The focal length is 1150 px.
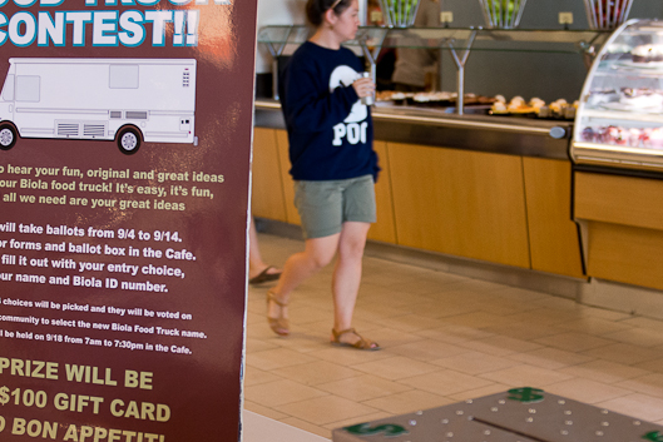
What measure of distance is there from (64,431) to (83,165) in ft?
1.53

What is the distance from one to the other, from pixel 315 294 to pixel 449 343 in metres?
1.28

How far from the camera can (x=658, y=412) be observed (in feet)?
14.2

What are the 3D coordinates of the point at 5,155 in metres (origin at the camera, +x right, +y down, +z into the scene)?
(-0.59, -0.12, 2.05)

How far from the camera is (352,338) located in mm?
5293

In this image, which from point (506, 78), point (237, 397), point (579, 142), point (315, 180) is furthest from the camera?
point (506, 78)

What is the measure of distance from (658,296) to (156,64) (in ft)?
14.3

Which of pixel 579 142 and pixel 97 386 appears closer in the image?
pixel 97 386

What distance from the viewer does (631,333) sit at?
556 cm

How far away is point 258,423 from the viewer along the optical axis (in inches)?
93.9

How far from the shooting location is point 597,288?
6.11 meters

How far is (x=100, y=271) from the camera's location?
77.5 inches

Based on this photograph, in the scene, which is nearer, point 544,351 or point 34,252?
point 34,252

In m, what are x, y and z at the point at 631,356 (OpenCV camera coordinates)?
(1.35, 0.61, 5.16)

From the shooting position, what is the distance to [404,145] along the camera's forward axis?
7.03 m

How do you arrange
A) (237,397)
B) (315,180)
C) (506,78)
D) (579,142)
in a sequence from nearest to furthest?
(237,397) < (315,180) < (579,142) < (506,78)

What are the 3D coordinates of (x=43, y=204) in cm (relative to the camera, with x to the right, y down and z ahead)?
(-51, -3, 202)

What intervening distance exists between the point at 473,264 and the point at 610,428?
219 inches

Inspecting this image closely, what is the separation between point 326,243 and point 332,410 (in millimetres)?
956

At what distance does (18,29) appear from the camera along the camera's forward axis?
2044mm

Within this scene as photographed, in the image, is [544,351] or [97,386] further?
[544,351]

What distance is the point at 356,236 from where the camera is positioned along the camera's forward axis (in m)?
5.12

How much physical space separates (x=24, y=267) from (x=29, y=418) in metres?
0.27
